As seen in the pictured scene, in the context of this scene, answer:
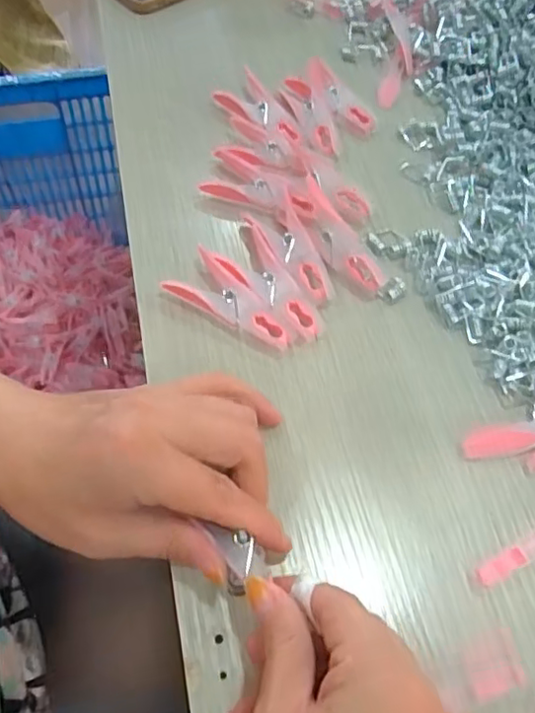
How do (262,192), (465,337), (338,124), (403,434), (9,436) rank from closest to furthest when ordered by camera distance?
(9,436)
(403,434)
(465,337)
(262,192)
(338,124)

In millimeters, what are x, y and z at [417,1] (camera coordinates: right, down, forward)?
(124, -297, 493)

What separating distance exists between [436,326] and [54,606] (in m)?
0.350

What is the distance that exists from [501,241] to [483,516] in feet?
0.549

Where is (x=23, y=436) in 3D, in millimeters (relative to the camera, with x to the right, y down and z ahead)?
(-105, 33, 259)

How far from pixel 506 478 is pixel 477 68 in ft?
1.027

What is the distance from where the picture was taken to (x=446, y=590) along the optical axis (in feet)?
0.911

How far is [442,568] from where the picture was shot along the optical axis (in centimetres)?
28.2

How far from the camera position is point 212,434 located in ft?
0.836

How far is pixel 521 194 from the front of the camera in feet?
1.259

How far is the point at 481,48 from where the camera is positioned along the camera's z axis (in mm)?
450

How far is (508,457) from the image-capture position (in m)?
0.309

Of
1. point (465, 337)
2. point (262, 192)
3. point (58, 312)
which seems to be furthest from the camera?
point (58, 312)

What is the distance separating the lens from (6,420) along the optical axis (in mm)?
267

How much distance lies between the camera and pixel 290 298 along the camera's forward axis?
0.343m

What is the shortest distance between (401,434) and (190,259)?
159 millimetres

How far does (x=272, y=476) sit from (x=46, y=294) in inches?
30.80

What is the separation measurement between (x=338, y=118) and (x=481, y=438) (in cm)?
24.6

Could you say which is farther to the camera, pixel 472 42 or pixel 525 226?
pixel 472 42

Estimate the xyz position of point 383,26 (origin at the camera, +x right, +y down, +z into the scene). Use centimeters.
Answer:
(9.5, -27.4, 48.8)

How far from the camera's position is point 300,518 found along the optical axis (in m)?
0.288

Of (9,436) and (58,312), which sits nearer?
(9,436)

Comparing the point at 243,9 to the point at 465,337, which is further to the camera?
the point at 243,9
